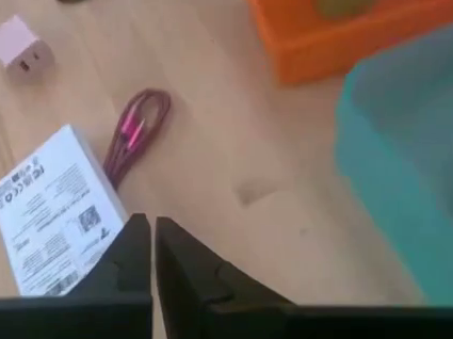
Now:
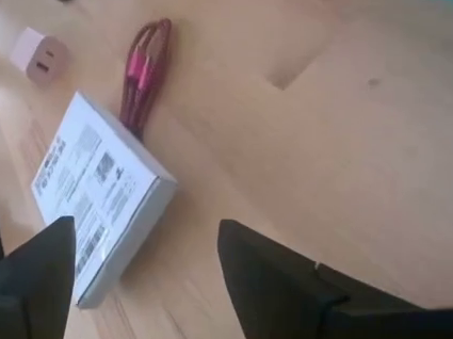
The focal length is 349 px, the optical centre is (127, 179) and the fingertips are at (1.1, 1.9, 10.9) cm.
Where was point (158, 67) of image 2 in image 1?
[148, 138]
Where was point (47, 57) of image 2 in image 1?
[32, 58]
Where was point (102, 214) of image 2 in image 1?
[79, 263]
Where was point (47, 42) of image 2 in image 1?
[38, 45]
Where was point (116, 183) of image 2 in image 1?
[99, 241]
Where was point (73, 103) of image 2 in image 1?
[60, 134]
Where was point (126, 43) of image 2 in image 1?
[121, 92]
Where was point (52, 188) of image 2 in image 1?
[19, 207]
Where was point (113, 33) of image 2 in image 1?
[108, 68]
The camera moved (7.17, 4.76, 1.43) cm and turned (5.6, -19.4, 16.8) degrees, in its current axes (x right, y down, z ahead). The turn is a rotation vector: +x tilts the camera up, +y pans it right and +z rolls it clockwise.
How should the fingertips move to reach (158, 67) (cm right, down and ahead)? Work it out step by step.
In image 1: (148, 138)
Lens distortion: small
Without the rotation = (148, 138) rotated by (-5.6, 19.4, -16.8) degrees = (263, 148)
Disparity in x = 263 - 158 = 105 px
Pixels from centre = 263 - 127 = 136 px
Depth = (focal length · move right - pixels from centre · move ahead) / disparity = (349 · 7.17 - 136 · 1.43) / 105 = (2502.33 - 194.48) / 105 = 2307.85 / 105 = 22.0 cm
Right of the camera = (x - centre x) · depth / focal length = (158 - 127) · 22.0 / 349 = 2.0 cm
Down from the camera = (y - centre y) · depth / focal length = (67 - 179) · 22.0 / 349 = -7.1 cm
From the fingertips = (right, down, depth) - fingertips = (2.0, -7.1, 22.0) - (1.1, 1.9, 10.9) = (0.9, -9.0, 11.1) cm
Between the fingers? no
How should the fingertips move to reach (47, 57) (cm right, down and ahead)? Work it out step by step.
In image 1: (32, 58)
Lens distortion: small
Without the rotation = (32, 58) rotated by (-5.6, 19.4, -16.8) degrees = (128, 113)
Disparity in x = 128 - 47 = 81 px
Pixels from centre = 128 - 127 = 1 px
Depth = (focal length · move right - pixels from centre · move ahead) / disparity = (349 · 7.17 - 1 · 1.43) / 81 = (2502.33 - 1.43) / 81 = 2500.9 / 81 = 30.9 cm
Right of the camera ≈ -7.2 cm
Down from the camera ≈ -10.9 cm
From the fingertips = (right, down, depth) - fingertips = (-7.2, -10.9, 30.9) - (1.1, 1.9, 10.9) = (-8.3, -12.8, 20.0) cm
Between the fingers? no
